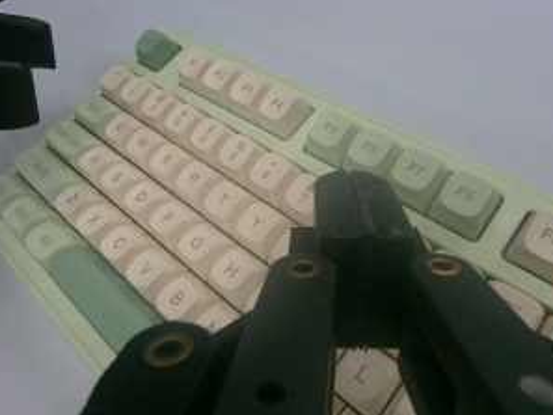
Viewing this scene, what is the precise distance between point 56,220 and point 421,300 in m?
0.169

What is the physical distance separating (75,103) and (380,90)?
19.6 cm

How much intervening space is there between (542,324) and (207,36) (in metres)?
0.258

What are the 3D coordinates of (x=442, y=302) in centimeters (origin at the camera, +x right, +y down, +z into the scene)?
(2.6, 1.5, 6.2)

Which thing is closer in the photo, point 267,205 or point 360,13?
point 267,205

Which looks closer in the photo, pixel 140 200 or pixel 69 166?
pixel 140 200

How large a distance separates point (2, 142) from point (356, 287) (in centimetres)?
27.4

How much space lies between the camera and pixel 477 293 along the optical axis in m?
0.063

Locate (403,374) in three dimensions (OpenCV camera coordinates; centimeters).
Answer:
(2.5, 3.3, 7.7)

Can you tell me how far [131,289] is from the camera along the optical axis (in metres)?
0.159

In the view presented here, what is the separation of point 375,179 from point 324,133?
2.18 inches

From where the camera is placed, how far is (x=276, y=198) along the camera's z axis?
15.3 centimetres

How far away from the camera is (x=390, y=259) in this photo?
78 mm

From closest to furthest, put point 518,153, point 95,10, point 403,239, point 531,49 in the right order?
point 403,239
point 518,153
point 531,49
point 95,10

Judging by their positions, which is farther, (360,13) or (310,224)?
(360,13)

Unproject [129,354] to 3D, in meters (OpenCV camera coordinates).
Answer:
(-0.020, 0.020, 0.058)

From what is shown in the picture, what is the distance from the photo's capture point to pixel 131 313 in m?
0.150

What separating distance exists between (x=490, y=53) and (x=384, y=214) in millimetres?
173

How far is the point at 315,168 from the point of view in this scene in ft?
0.525

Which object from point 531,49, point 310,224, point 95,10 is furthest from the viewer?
point 95,10

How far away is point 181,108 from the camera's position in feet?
0.623

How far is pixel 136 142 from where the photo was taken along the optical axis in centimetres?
19.2

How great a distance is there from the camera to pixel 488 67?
0.201 m
